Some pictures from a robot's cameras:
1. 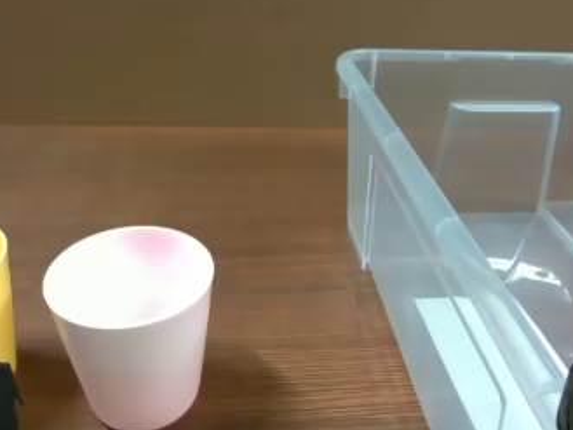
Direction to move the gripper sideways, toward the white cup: left.
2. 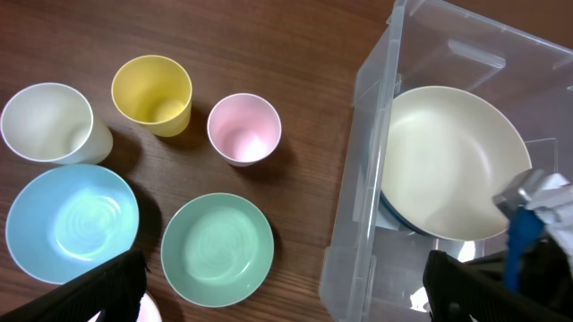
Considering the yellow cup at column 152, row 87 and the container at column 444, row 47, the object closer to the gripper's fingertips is the yellow cup.
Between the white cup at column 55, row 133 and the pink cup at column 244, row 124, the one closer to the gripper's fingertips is the pink cup.
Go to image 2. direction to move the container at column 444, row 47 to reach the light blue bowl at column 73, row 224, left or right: left
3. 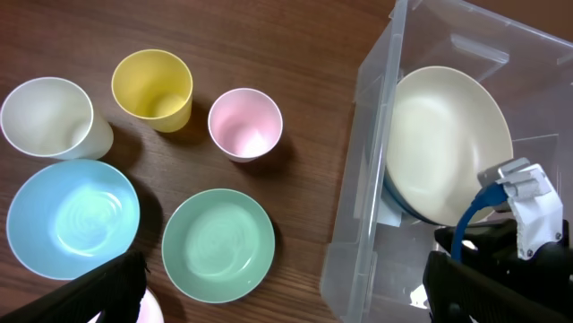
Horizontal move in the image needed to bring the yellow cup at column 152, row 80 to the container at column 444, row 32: right.
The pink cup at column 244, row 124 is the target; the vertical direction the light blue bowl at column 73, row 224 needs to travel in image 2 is up.
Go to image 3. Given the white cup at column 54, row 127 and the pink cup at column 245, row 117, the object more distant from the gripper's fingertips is the white cup.
